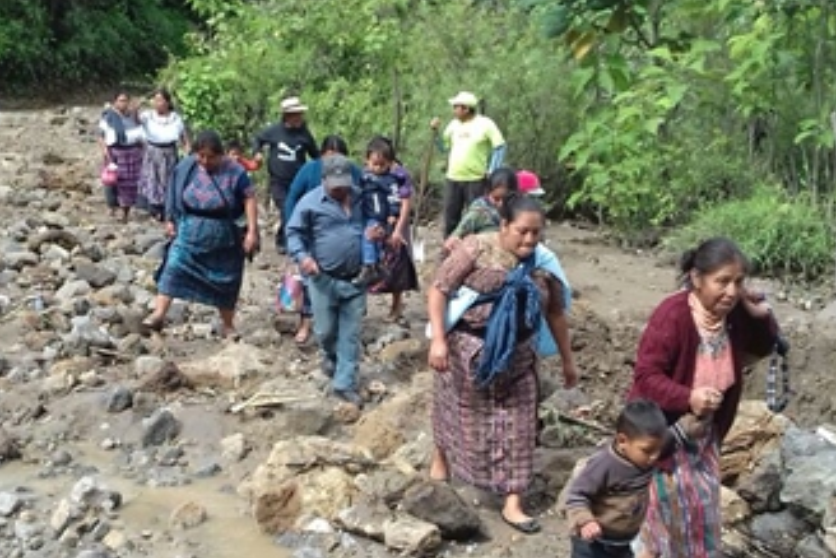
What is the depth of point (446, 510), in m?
5.439
